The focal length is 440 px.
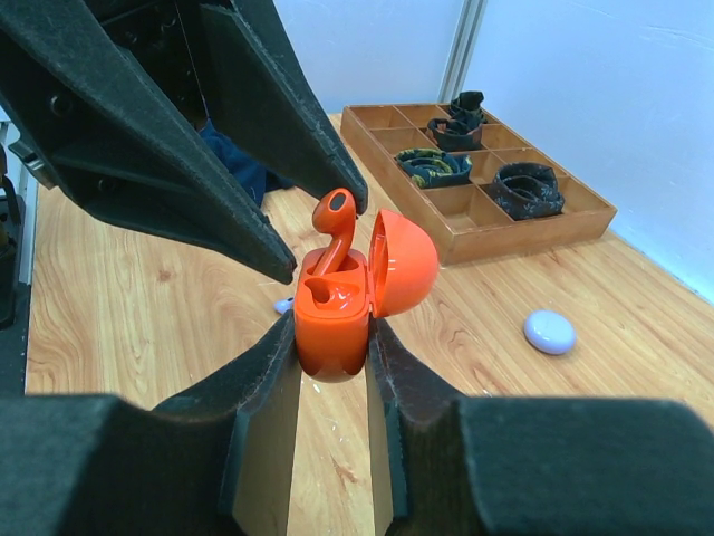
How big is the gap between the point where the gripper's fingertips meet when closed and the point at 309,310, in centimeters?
3.8

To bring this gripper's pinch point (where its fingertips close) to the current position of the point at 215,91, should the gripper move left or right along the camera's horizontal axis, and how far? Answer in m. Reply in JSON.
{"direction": "left", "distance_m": 0.042}

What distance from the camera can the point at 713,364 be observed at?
0.450 m

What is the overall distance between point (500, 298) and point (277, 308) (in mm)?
246

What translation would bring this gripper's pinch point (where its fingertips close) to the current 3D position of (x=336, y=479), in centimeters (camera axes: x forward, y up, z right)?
(16.4, -13.6, -0.6)

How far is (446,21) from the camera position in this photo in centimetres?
80.7

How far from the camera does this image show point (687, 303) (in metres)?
0.522

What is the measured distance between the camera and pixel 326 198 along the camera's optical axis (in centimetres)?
13.3

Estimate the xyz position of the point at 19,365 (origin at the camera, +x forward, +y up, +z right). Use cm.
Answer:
(34.3, -8.0, -26.7)

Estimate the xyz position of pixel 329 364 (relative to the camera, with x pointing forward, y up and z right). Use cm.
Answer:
(11.6, -2.6, -0.6)

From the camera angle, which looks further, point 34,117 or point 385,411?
point 34,117

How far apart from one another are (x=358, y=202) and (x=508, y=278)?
41.3 centimetres

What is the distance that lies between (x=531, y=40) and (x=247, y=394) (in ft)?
2.662

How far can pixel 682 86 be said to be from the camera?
535 mm

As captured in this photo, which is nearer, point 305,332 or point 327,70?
point 305,332

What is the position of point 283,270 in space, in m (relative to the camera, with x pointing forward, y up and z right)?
(0.126, -0.002, -0.020)

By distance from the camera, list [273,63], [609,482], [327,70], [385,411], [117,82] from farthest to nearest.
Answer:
[327,70], [273,63], [117,82], [385,411], [609,482]

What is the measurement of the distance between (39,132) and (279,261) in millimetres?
77

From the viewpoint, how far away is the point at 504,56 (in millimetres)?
771

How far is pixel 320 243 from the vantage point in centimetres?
51.2

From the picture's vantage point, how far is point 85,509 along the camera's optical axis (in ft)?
0.107

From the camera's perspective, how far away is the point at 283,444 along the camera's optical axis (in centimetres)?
10.4

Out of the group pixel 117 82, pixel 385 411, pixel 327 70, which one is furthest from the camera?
pixel 327 70

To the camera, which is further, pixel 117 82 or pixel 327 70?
pixel 327 70

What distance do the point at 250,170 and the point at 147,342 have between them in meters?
0.244

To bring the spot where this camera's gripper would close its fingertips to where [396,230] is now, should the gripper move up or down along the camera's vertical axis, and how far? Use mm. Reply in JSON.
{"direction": "up", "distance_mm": 29}

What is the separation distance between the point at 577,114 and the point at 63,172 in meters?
0.722
